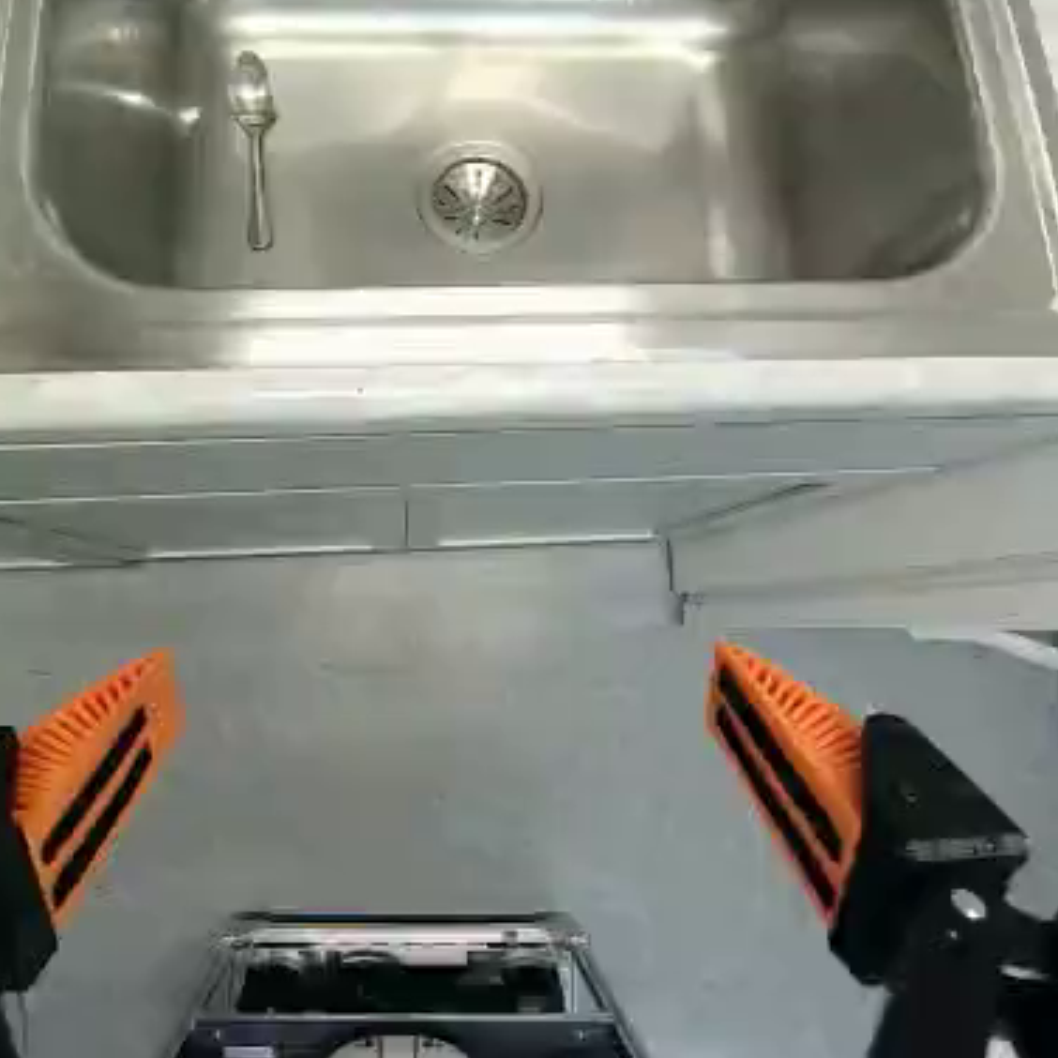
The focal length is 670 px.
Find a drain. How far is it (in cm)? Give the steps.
Pixel: (476, 198)
Edges: (420, 198), (538, 198)
Span in the image = 538 − 420 = 118 px
True span ≈ 10.7 cm
Distance from the camera = focal length × true span / span in the image = 670 × 10.7 / 118 = 60.8 cm
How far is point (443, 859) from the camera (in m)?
1.125
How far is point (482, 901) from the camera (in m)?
1.119
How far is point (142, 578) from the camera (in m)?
1.164
